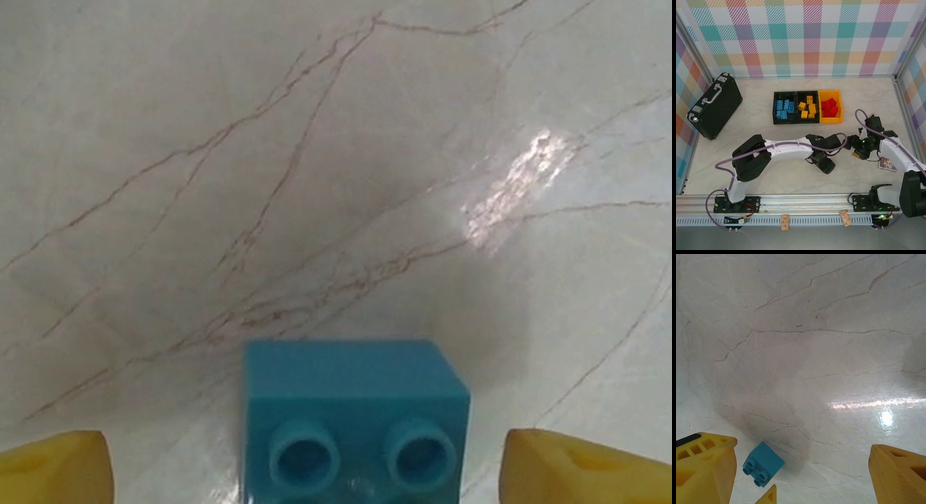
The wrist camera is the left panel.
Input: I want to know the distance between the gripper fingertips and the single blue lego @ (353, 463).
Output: Approximately 0.8 centimetres
